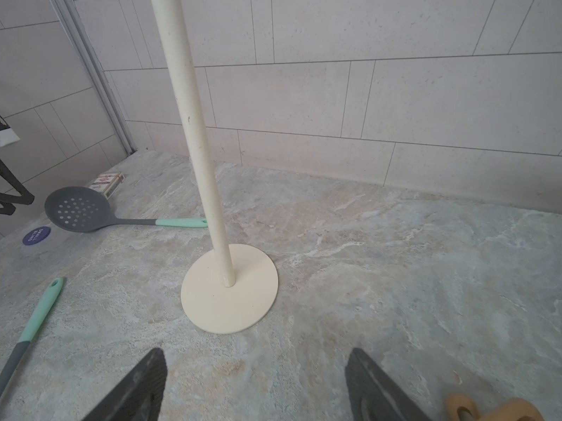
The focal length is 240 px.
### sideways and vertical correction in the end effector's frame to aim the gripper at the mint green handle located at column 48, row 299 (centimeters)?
left 31.6; down 16.9

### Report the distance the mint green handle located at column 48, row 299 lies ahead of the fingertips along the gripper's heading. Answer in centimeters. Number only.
20.9

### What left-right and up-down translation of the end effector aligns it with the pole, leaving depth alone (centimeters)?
left 5.4; up 11.6

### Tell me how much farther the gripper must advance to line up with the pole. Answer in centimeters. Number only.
13.5

